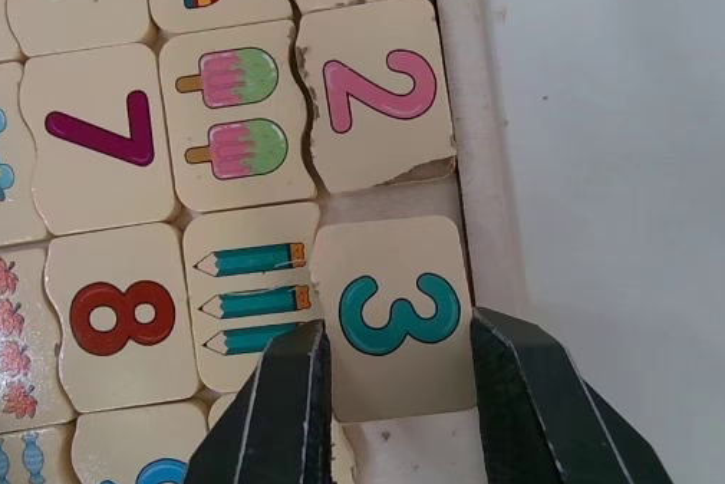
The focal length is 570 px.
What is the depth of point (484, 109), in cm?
11.1
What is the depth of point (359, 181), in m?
0.109
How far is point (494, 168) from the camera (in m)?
0.111
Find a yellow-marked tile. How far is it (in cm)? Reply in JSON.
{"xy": [114, 280], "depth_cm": 11.2}
